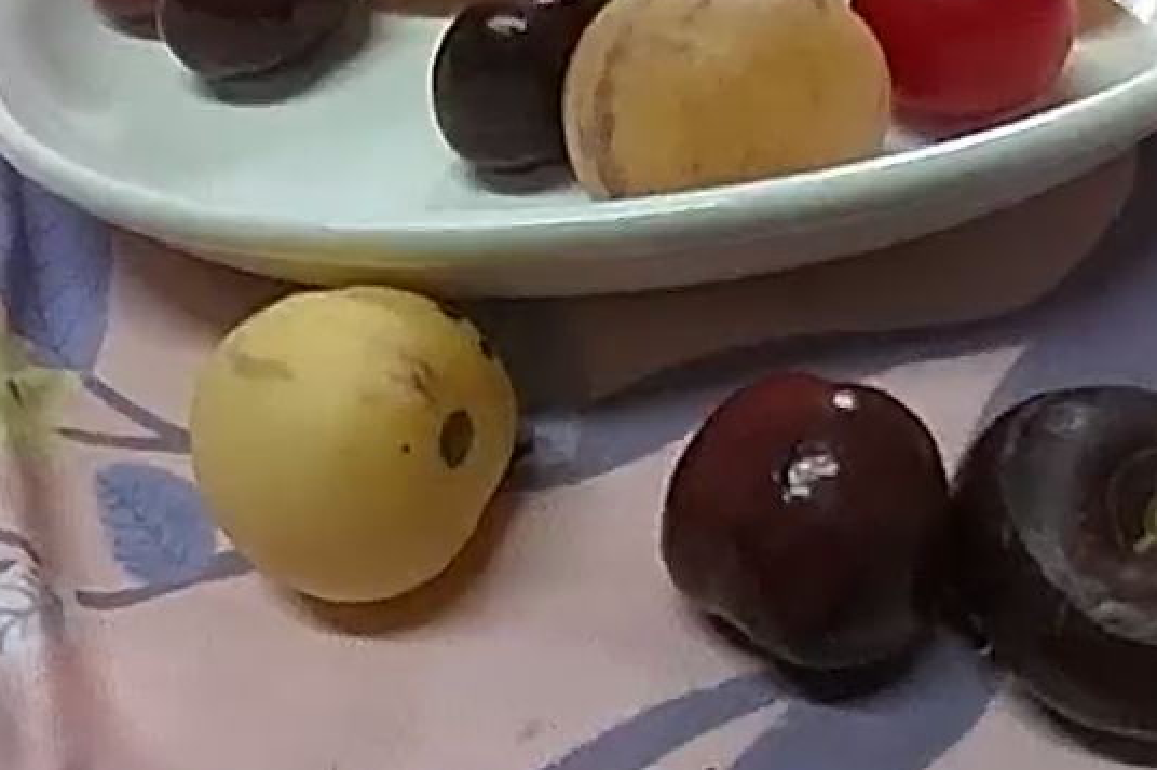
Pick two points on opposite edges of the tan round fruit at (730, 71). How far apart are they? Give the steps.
True size ≈ 4.1 cm
Opposite edges: (563, 96), (882, 50)
Apparent size = √((882 - 563)² + (96 - 50)²) = 322 px
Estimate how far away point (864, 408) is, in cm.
13.9
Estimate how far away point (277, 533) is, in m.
0.144
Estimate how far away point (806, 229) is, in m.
0.151
